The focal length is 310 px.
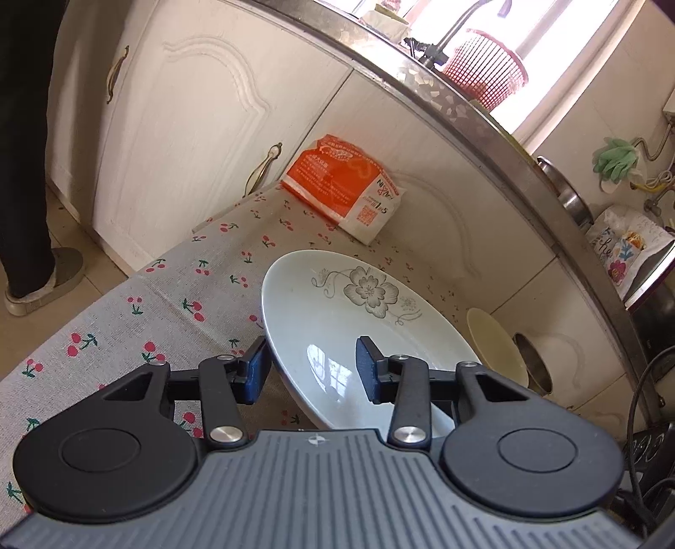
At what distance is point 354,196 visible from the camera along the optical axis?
0.323 meters

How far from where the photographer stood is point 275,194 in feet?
0.994

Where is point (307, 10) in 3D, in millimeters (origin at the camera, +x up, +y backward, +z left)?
(323, -290, 25)

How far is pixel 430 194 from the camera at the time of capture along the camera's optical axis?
38.0 cm

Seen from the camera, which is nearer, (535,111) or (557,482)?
(557,482)

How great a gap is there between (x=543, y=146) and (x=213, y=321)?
0.911 meters

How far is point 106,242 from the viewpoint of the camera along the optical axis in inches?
23.56

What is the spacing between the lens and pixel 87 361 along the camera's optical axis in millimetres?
105

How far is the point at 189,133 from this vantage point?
0.430 meters

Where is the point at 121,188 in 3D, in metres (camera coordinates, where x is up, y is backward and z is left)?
(0.167, -0.515, 0.407)

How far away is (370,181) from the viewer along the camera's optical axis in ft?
1.052

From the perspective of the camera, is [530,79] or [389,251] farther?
[530,79]

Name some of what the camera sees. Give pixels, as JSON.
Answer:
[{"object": "white plate", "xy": [362, 325]}]

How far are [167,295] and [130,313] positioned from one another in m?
0.026

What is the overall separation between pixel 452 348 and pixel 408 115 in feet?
0.917

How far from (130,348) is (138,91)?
20.42 inches

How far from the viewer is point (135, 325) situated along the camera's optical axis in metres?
0.132
